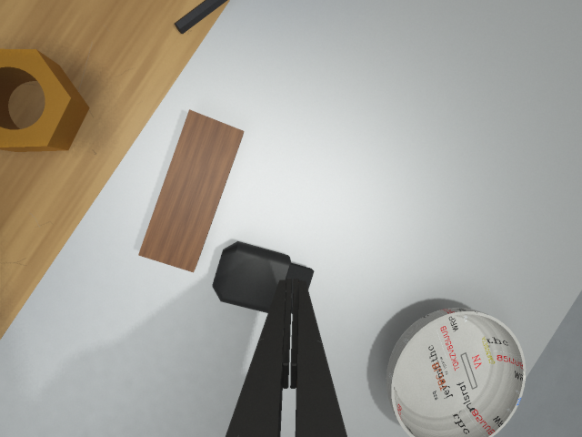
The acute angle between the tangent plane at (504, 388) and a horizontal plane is 69 deg.
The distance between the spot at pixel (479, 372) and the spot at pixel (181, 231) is 0.18 metres.
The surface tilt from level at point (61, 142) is 90 deg.
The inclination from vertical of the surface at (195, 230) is 90 deg.
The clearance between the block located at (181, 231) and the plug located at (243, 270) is 0.01 metres.
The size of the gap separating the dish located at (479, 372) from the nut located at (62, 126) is 0.19 metres.
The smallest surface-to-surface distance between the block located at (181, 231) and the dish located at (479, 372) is 0.11 metres.
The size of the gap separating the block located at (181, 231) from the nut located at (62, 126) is 0.04 metres.
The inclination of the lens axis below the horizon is 80 deg.
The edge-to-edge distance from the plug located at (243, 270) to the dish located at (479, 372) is 0.05 metres.
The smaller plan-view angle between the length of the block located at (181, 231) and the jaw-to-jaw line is 71 deg.
